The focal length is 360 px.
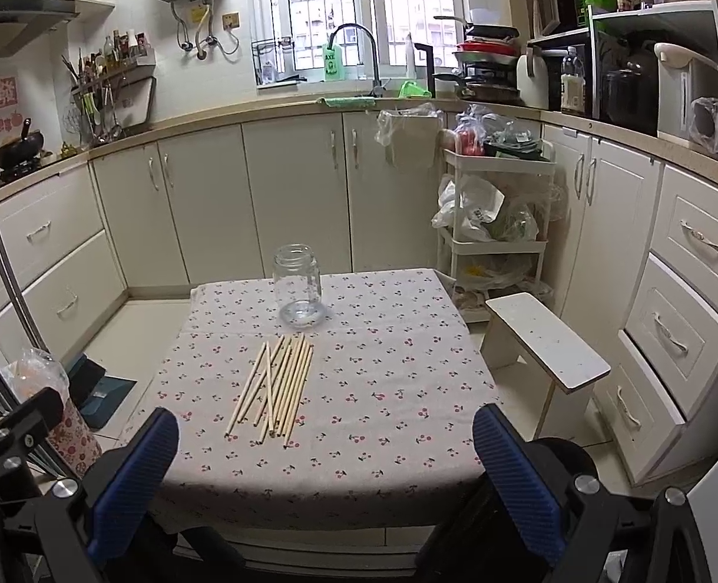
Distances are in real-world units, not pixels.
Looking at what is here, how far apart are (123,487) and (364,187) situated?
1334 millimetres

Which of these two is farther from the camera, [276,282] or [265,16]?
[265,16]

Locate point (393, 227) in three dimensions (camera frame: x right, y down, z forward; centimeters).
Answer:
(13.5, -25.2, 140.4)

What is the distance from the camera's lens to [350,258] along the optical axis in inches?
58.62

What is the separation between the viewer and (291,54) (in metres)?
1.583

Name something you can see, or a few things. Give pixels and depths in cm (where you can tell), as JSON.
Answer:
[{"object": "cherry-print cloth", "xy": [382, 428], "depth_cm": 42.9}, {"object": "white step stool", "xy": [548, 348], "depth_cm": 80.3}, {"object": "empty clear glass jar", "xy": [297, 286]}]

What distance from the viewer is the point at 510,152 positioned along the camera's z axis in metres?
1.014

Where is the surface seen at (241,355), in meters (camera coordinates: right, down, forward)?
(-0.190, 0.103, 0.562)

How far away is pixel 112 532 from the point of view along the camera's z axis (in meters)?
0.057

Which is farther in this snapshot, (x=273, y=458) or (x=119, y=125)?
(x=119, y=125)

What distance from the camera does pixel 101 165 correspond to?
4.054 feet

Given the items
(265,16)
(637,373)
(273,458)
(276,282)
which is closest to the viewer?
(273,458)

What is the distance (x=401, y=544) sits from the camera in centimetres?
64.7

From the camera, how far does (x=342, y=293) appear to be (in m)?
0.726

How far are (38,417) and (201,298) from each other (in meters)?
0.654

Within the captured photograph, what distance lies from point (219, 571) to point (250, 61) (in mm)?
2052

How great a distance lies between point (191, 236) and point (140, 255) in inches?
12.21

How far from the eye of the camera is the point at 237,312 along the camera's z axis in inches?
26.42
